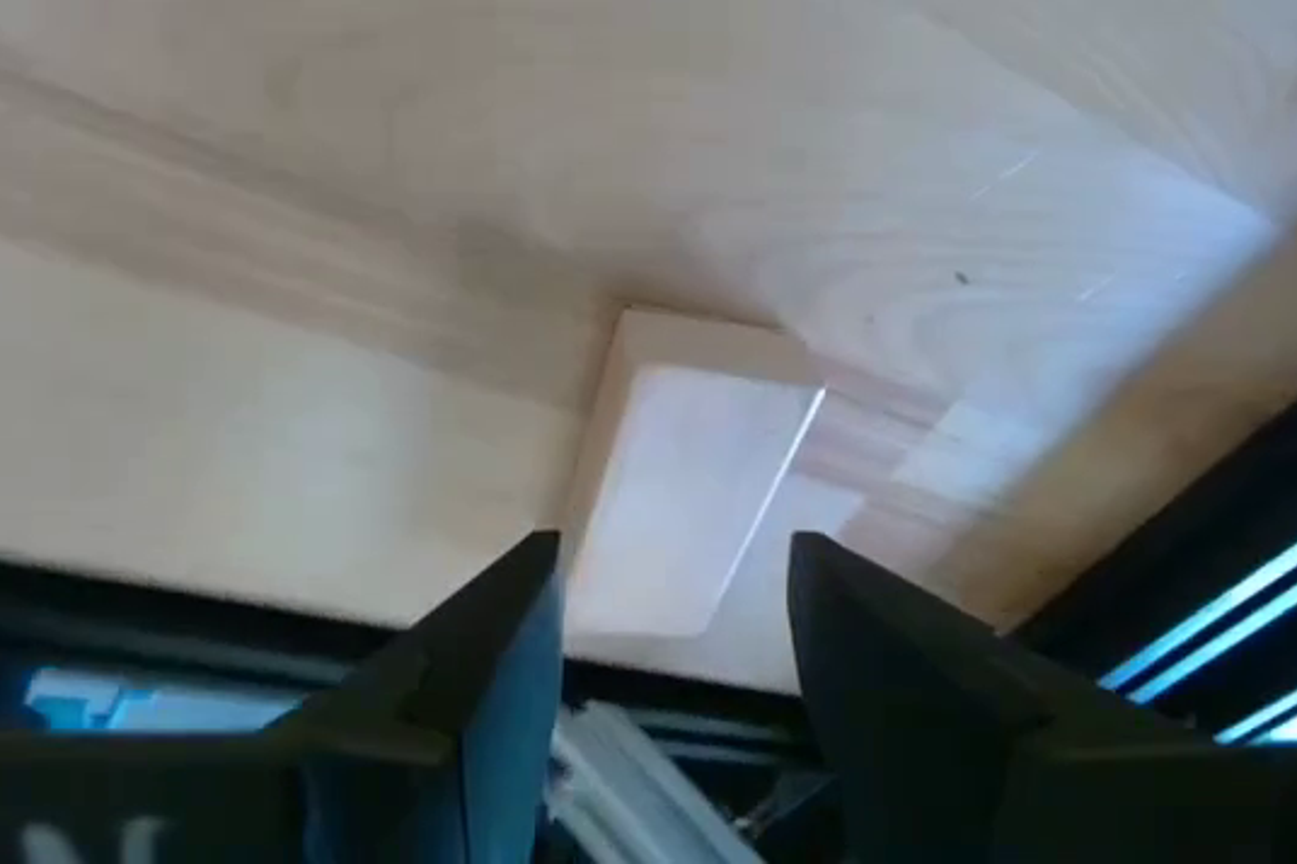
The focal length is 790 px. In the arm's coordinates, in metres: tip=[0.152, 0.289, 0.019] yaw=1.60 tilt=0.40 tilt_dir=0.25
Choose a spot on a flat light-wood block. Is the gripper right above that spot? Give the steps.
Flat light-wood block: at (690, 487)
Where the gripper would land: (666, 453)
Gap right in the picture ≈ 0.004 m
Gap up in the picture ≈ -0.008 m
Picture right, in the arm's axes = (cos(yaw), sin(yaw)) = (cos(1.60), sin(1.60)) = (-0.029, 1.000)
Picture up, in the arm's axes = (-sin(yaw), cos(yaw)) = (-1.000, -0.029)
Move = gap right × picture right + gap up × picture up = 0.004 × (-0.029, 1.000) + (-0.008) × (-1.000, -0.029) = (0.008, 0.004) m
Goal = tip + move = (0.152, 0.289) + (0.008, 0.004) = (0.160, 0.293) m
Distance to move = √(0.008² + 0.004²) = 0.009 m
Lined up (within 0.02 m)? 0.009 < 0.02, so yes
